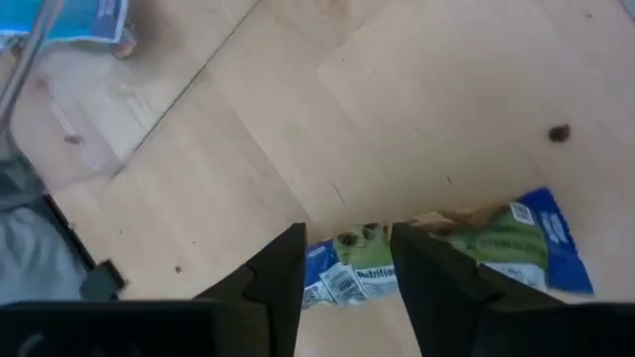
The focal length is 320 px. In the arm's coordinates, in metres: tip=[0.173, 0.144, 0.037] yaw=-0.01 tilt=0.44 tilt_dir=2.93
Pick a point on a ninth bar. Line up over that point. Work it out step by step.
Ninth bar: at (496, 243)
Spot straight below the gripper: (381, 196)
Error right in the image: about 0.046 m
Error up in the image: about -0.005 m
Image right, in the arm's axes = (cos(yaw), sin(yaw)) = (cos(-0.01), sin(-0.01)) = (1.000, -0.010)
Image up, in the arm's axes = (-sin(yaw), cos(yaw)) = (0.010, 1.000)
Move = error right * image right + error up * image up = 0.046 * (1.000, -0.010) + (-0.005) * (0.010, 1.000) = (0.046, -0.005) m
Target = tip + move = (0.173, 0.144) + (0.046, -0.005) = (0.219, 0.139) m
Length of the move = sqrt(0.046^2 + (-0.005)^2) = 0.046 m
Lined up to begin with (within 0.02 m)? 0.046 >= 0.02, so no
